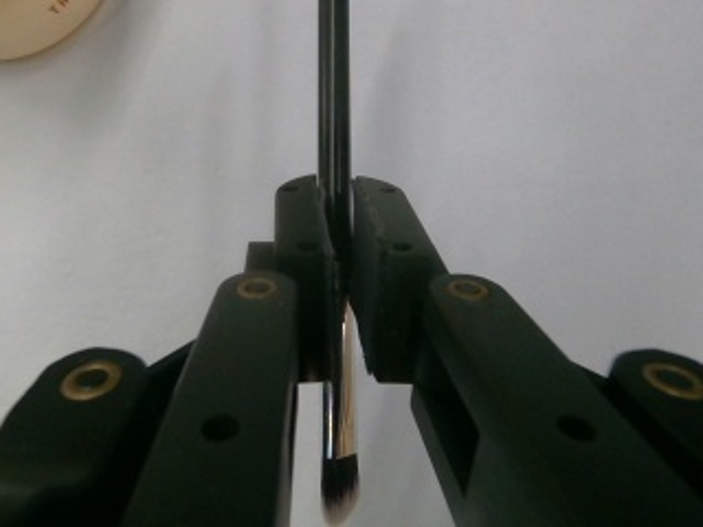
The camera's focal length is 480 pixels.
### Range to pixel (299,152)? A rough figure will do. Answer in a sentence.
In camera coordinates, pixel (299,152) has a depth of 18 cm.

### Range to the thin black brush at (332,99)? A rough figure will do. Answer in a sentence.
In camera coordinates, the thin black brush at (332,99) has a depth of 11 cm.

### Range to pixel (400,411)? A rough figure will do. Answer in a sentence.
In camera coordinates, pixel (400,411) has a depth of 17 cm.

### Range to pixel (69,146)? A rough figure will do. Answer in a sentence.
In camera coordinates, pixel (69,146) has a depth of 19 cm.

### Range to pixel (231,45)? A rough figure will do. Answer in a sentence.
In camera coordinates, pixel (231,45) has a depth of 19 cm.

### Range to pixel (554,328)? A rough figure will do. Answer in a sentence.
In camera coordinates, pixel (554,328) has a depth of 17 cm.

### Depth estimate for pixel (684,308), please. A rough figure will do. Answer in a sentence.
Pixel (684,308) appears at a camera distance of 17 cm.

### I want to know how far pixel (444,383) is from the camera. A rough figure will do. Answer in a sentence.
In this image, the depth of pixel (444,383) is roughly 8 cm.

